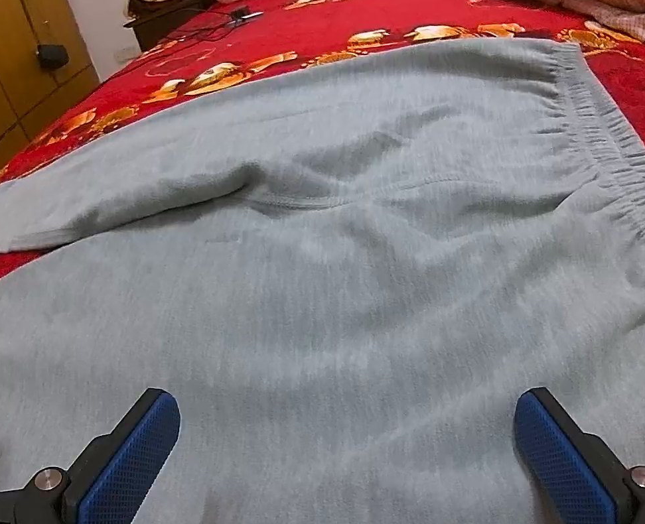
the point at (x=8, y=255) depth value: 273 millimetres
the point at (x=214, y=454) range from camera: 133 millimetres
greater camera distance (the point at (x=308, y=64), the point at (x=494, y=7)): the point at (x=494, y=7)
range to the point at (x=316, y=229): 189 millimetres
lens-to-point at (x=48, y=308) distance: 209 millimetres
measured depth of the point at (x=227, y=380): 153 millimetres
